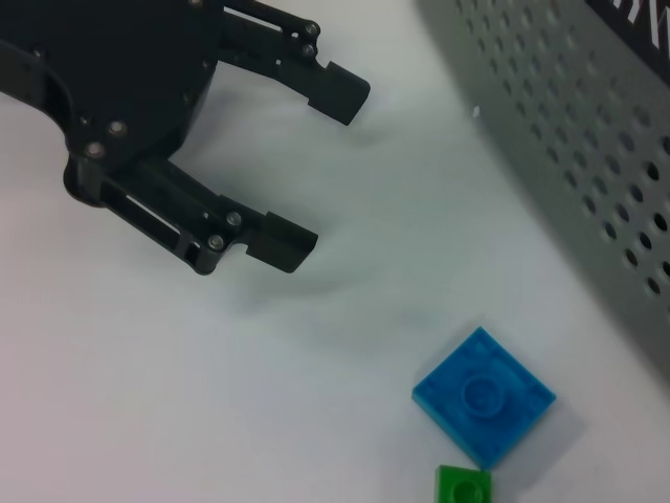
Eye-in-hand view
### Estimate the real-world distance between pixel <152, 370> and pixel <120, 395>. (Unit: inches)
roughly 0.5 in

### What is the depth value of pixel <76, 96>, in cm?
16.8 cm from the camera.

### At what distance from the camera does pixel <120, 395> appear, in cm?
Maybe 21.2 cm.

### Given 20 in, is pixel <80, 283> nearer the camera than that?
Yes

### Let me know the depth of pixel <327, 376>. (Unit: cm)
Close to 21.2 cm.

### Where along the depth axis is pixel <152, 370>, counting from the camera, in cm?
It's 21.5 cm away.

